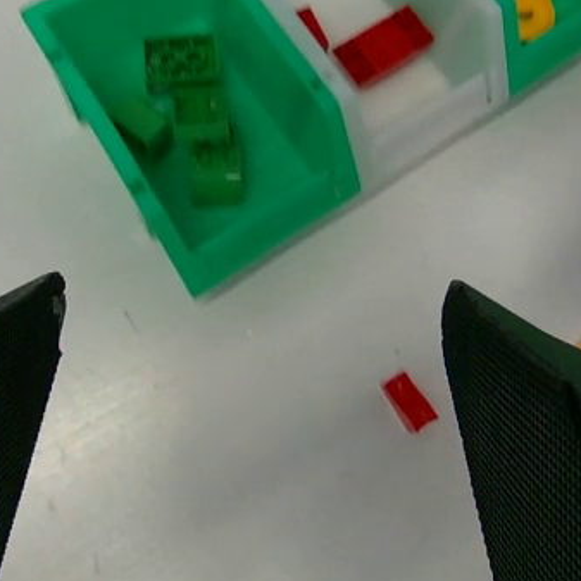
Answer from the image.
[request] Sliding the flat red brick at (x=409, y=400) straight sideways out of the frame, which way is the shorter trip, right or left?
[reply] right
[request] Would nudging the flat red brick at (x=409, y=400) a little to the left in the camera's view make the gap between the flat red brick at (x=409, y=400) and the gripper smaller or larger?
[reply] smaller
